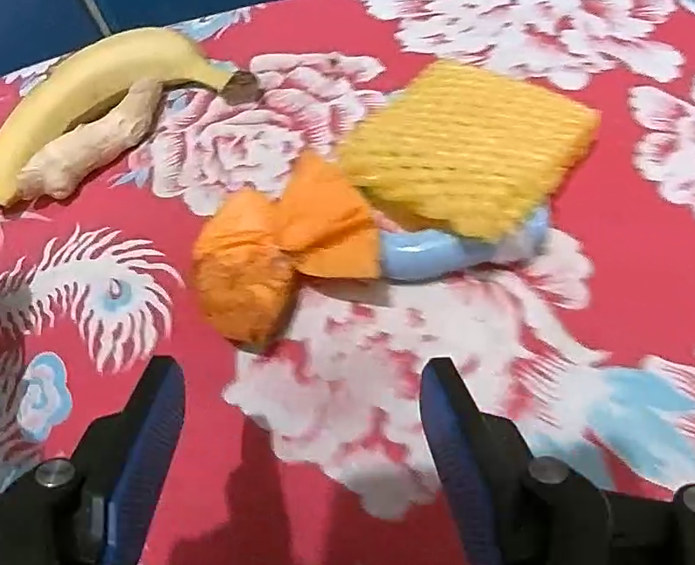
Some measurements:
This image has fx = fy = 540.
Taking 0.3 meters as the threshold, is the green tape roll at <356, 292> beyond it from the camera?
Not in the image.

Point <152, 134> is further than point <581, 451> by how much? Answer in m. Number only.
0.111

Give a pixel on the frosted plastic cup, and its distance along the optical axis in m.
Not in this picture.

Which one is more in the foreground, point <468, 451> or point <587, 231>?
point <468, 451>

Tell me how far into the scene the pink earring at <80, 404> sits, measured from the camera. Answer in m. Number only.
Pink earring not found.

Find the orange wad. Give the pixel, then the depth in m.
<258, 265>, 0.173 meters

